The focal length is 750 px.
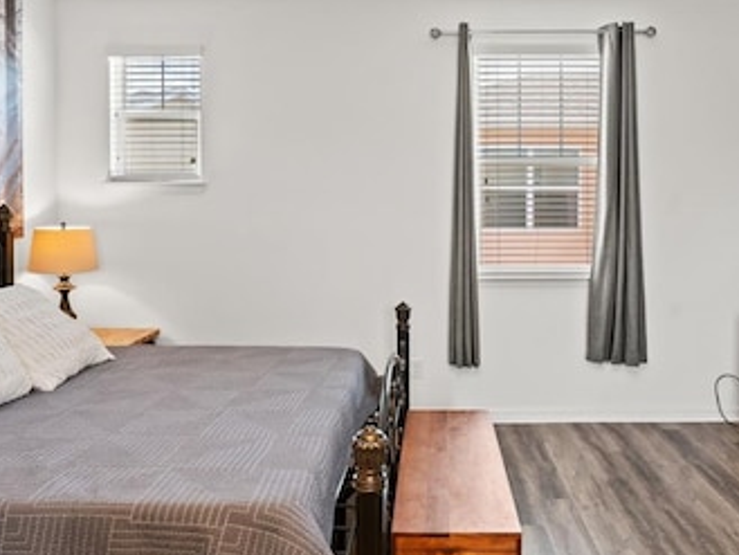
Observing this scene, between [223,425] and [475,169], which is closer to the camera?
[223,425]

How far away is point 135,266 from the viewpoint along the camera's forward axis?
4.61 m

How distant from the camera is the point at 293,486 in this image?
180cm

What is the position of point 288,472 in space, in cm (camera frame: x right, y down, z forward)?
(-19, 47, 188)

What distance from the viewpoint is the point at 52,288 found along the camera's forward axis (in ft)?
14.5

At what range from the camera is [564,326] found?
14.6ft

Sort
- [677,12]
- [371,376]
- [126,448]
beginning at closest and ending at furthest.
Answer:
[126,448], [371,376], [677,12]

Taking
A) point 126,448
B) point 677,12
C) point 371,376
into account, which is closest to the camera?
point 126,448

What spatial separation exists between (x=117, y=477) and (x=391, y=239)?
2785 millimetres

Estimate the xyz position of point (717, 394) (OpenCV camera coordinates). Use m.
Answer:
(2.11, 0.71, 4.42)

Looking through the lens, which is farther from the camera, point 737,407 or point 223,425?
point 737,407

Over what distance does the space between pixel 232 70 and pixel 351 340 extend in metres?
1.76

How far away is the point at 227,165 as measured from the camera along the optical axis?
450 centimetres

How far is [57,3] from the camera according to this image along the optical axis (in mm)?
4500

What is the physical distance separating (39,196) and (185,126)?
0.90 metres

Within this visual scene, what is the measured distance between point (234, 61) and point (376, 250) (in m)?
1.41

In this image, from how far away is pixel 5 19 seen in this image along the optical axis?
13.1ft

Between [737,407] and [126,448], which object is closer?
[126,448]

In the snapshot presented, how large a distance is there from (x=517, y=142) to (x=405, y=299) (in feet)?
3.84

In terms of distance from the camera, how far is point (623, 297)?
4.28 m

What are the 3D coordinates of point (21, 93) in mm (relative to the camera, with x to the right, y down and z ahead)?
(-1893, -1018, 4189)

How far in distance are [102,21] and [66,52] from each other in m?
0.29

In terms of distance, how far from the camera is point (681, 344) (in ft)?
14.5
